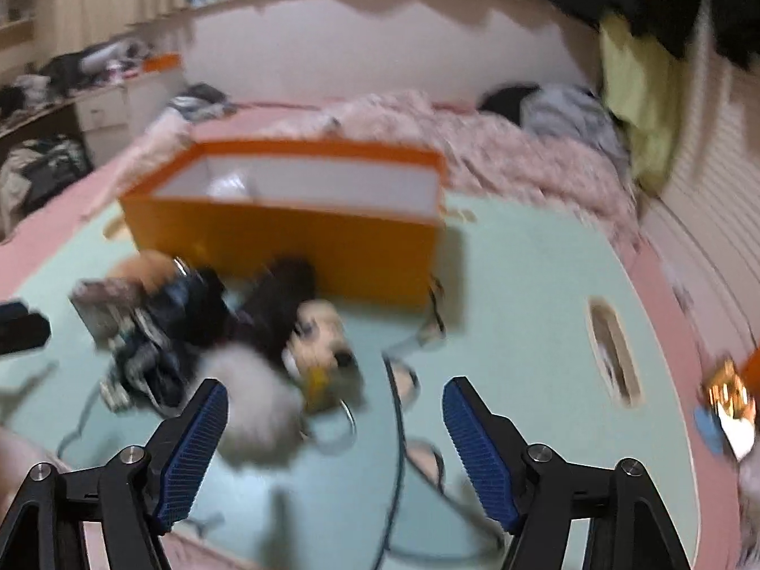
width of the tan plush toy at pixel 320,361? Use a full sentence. In reality, the tan plush toy at pixel 320,361 is 1.4 inches wide.
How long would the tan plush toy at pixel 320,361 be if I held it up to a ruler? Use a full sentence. Measured along its longest side, the tan plush toy at pixel 320,361 is about 2.2 inches.
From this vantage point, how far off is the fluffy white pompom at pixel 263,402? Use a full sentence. From where the picture was taken, the fluffy white pompom at pixel 263,402 is about 5.8 inches away.
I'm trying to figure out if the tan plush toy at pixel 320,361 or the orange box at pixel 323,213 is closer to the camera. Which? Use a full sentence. Between the orange box at pixel 323,213 and the tan plush toy at pixel 320,361, the nearer to the camera turns out to be the tan plush toy.
